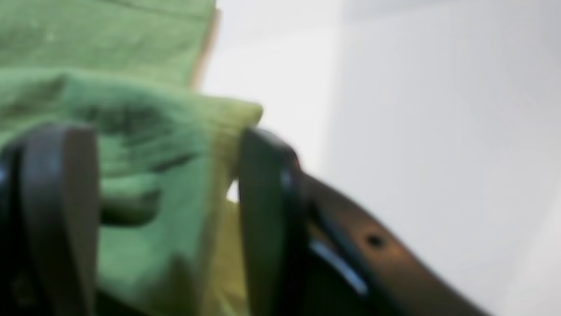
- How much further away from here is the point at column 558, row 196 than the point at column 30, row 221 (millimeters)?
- 179 mm.
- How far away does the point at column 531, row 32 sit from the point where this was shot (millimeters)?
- 294 mm.
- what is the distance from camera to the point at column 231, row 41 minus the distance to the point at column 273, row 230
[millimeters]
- 151 mm.
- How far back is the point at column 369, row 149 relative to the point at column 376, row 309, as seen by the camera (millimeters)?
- 167 mm.
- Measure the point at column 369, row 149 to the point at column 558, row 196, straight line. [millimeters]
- 86 mm.
